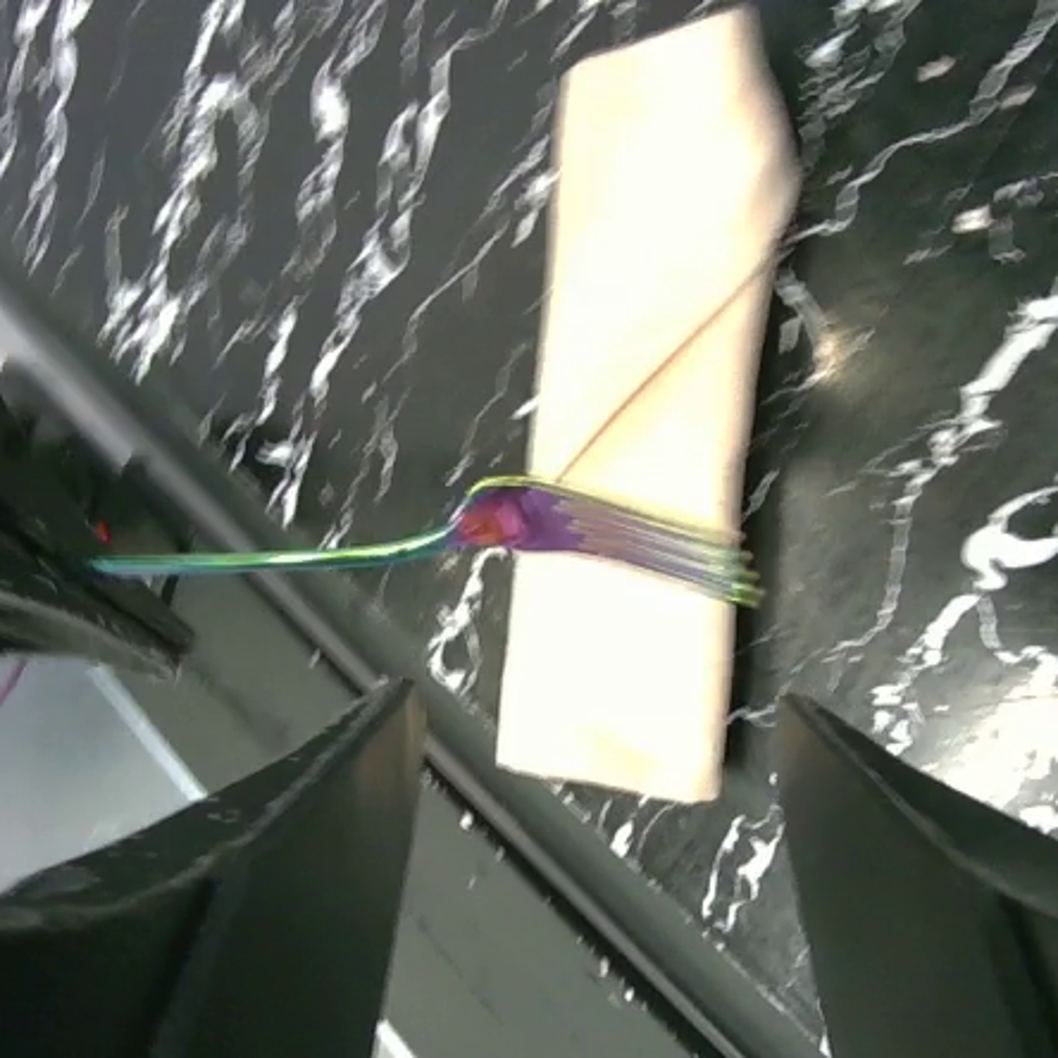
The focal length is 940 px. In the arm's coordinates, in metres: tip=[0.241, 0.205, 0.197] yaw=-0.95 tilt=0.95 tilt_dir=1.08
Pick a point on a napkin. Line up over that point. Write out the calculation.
Napkin: pixel (675, 156)
Spot straight below the gripper: (887, 614)
Error right in the picture ≈ -0.060 m
Error up in the picture ≈ 0.150 m
Picture right, in the arm's axes = (cos(yaw), sin(yaw)) = (cos(-0.95), sin(-0.95)) = (0.582, -0.813)
Picture up, in the arm's axes = (-sin(yaw), cos(yaw)) = (0.813, 0.582)
Move = error right · picture right + error up · picture up = -0.060 · (0.582, -0.813) + 0.150 · (0.813, 0.582) = (0.087, 0.136) m
New position = tip + move = (0.241, 0.205) + (0.087, 0.136) = (0.328, 0.341) m
Distance to move = √(0.087² + 0.136²) = 0.161 m
Lined up already (within 0.02 m)? 0.161 ≥ 0.02, so no
